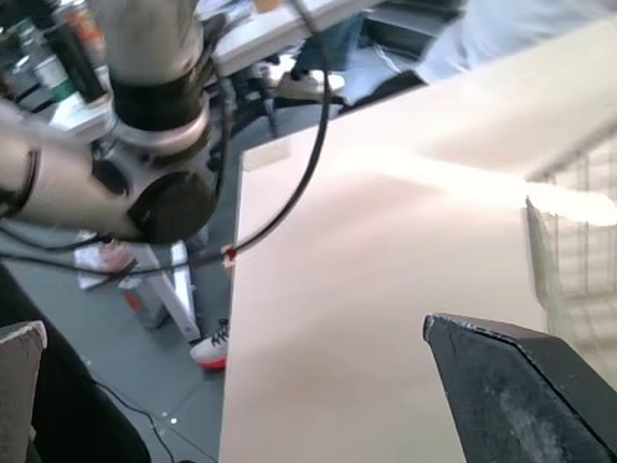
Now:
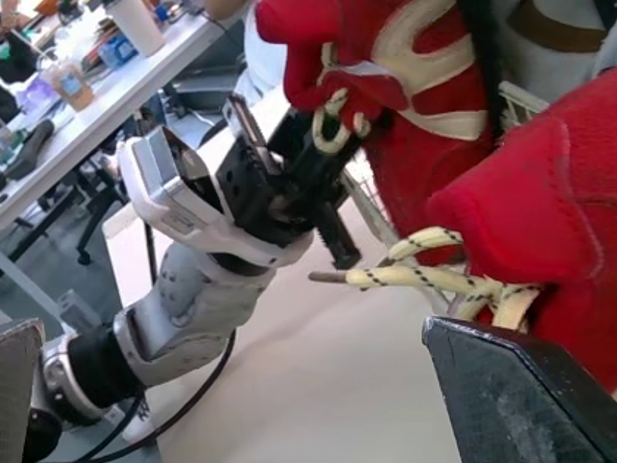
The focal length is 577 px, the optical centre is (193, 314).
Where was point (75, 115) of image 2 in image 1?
[255, 16]
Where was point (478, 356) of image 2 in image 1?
on the gripper
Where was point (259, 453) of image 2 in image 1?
out of view
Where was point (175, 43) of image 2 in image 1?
out of view
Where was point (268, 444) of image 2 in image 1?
out of view
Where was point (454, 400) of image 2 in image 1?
on the gripper
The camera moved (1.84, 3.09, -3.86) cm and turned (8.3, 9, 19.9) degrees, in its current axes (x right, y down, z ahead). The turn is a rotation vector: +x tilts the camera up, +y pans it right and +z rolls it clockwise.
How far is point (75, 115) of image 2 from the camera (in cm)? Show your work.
In image 1: (255, 16)
Lens distortion: small
Corrected for the turn = (255, 16) rotated by (-8.3, -9, -19.9) degrees = (79, 124)
Parallax in y = 124 - 115 = 9 px, too small to triangulate
Depth by eye ≈ 147.9 cm
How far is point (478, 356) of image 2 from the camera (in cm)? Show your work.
In image 1: it moves with the camera, so can't triangulate
Depth by eye ≈ 8.8 cm
